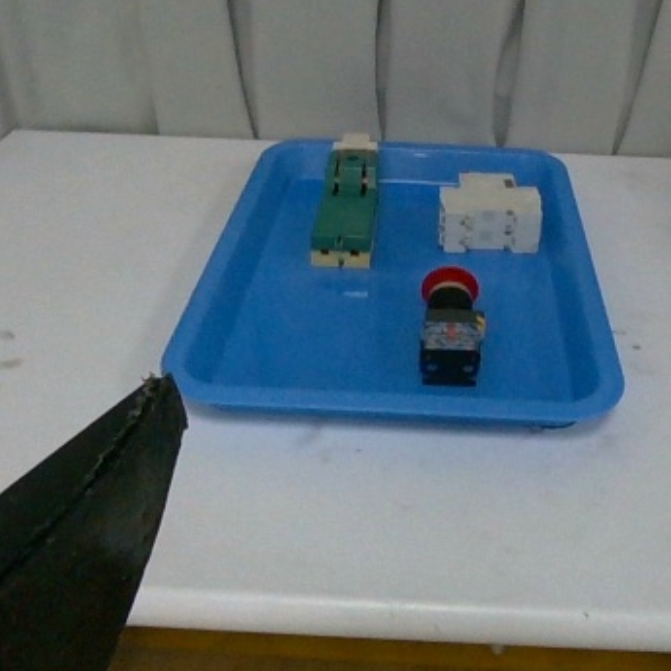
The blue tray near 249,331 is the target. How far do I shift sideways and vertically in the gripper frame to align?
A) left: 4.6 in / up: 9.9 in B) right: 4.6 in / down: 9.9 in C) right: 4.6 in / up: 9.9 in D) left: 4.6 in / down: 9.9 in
D
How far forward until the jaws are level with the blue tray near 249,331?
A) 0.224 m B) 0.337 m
B
